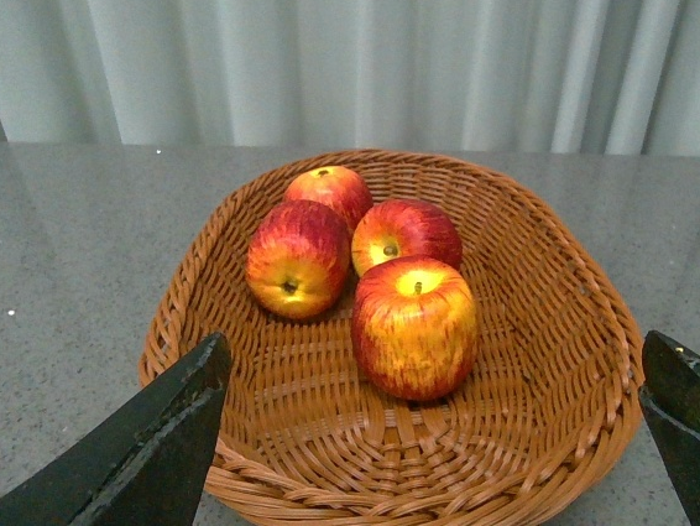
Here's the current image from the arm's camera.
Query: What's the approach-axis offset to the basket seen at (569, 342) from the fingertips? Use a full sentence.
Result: The approach-axis offset between the TCP and the basket seen at (569, 342) is 12.4 centimeters.
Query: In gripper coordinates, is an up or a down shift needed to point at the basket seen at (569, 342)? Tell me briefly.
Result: Move the gripper down.
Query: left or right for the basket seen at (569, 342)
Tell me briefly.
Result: The basket seen at (569, 342) lies to the gripper's right.
